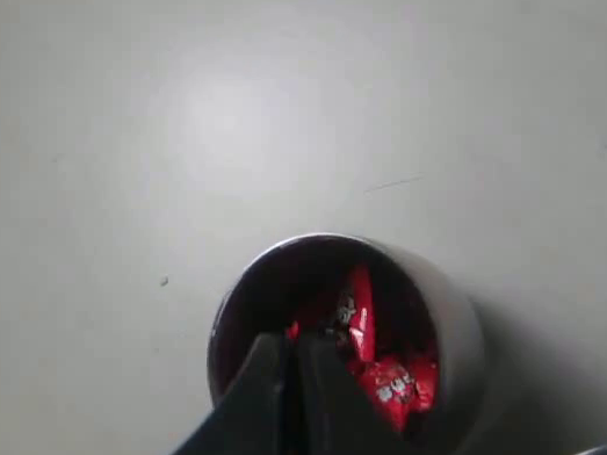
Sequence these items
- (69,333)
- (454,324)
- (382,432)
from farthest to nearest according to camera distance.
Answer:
1. (69,333)
2. (454,324)
3. (382,432)

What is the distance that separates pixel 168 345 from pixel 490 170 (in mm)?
157

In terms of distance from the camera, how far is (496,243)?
0.210 metres

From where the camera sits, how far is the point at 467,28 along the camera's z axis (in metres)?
0.231

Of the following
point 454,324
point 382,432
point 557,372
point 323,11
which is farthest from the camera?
point 323,11

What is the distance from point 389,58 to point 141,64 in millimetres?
137

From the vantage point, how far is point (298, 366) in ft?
0.330

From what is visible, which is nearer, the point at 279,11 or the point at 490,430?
the point at 490,430

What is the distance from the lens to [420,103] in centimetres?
23.3

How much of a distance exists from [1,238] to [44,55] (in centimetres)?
11.0

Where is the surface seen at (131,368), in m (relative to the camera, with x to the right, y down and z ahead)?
(-0.080, 0.065, 0.266)

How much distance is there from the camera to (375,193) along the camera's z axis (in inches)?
9.20

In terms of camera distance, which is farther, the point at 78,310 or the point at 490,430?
the point at 78,310

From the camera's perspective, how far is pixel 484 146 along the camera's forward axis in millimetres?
219

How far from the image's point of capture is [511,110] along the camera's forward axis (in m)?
0.217

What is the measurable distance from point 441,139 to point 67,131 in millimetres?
205

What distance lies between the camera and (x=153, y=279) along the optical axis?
0.271 meters

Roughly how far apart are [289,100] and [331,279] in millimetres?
108

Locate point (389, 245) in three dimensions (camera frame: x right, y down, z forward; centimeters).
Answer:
(3.4, 0.7, 22.7)

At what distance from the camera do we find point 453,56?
23.1cm

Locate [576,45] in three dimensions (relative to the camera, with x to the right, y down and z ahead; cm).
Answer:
(10.0, -6.7, 21.2)

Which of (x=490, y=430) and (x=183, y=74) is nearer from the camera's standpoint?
(x=490, y=430)

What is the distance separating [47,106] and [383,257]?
0.252m
